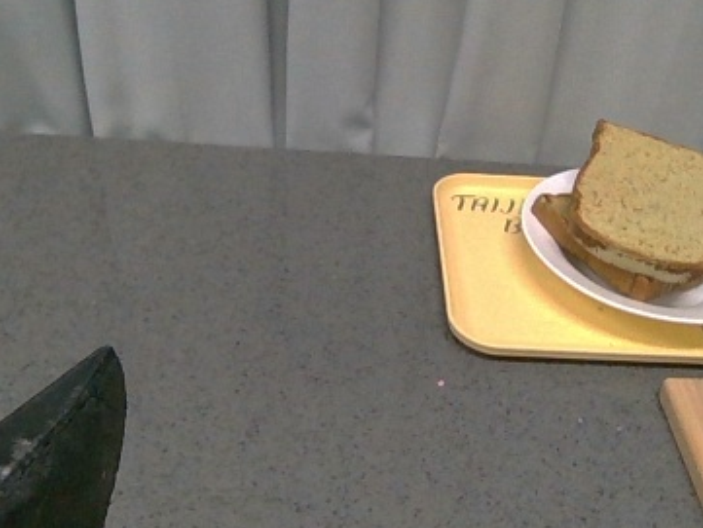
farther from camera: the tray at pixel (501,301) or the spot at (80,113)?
The spot at (80,113)
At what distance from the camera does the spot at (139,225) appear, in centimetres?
62.6 centimetres
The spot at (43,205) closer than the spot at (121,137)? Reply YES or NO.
YES
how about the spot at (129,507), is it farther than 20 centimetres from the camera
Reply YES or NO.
YES
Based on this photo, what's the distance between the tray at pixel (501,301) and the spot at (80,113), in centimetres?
45.0 centimetres
